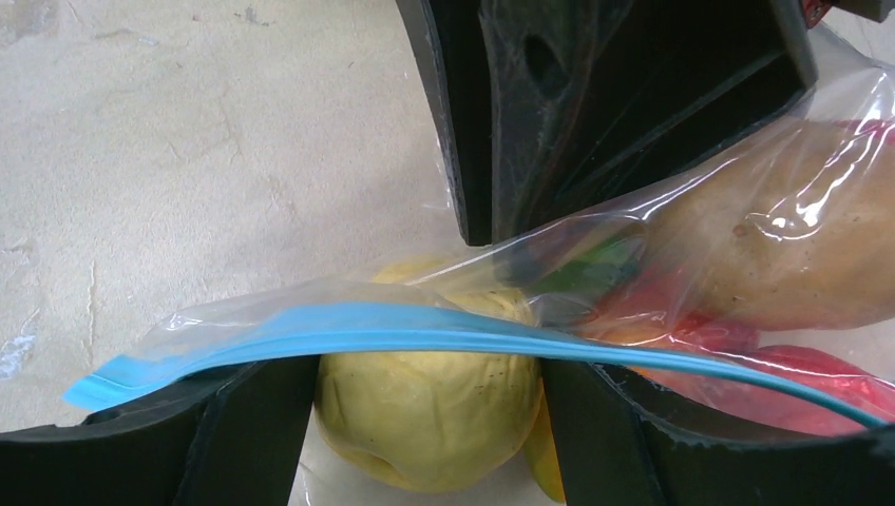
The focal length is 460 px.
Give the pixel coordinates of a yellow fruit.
column 427, row 423
